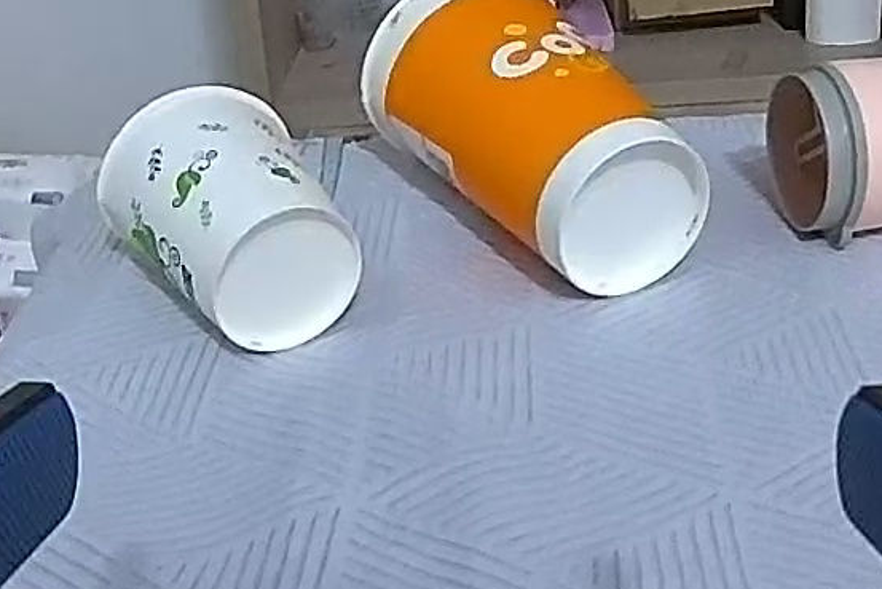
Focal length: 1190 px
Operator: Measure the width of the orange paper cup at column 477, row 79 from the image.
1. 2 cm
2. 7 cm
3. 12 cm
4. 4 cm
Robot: 2. 7 cm
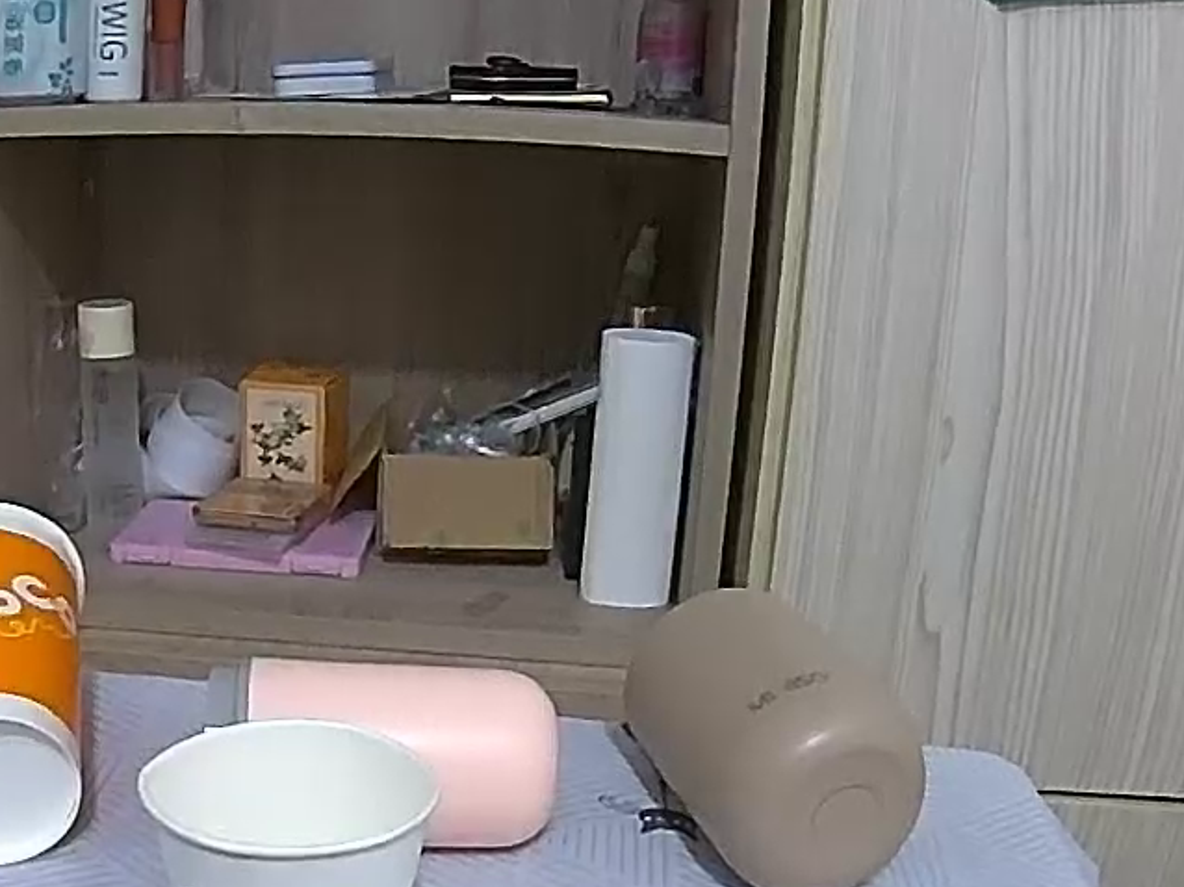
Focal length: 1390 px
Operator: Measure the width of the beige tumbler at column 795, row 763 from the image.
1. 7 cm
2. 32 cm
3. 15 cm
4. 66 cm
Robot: 1. 7 cm
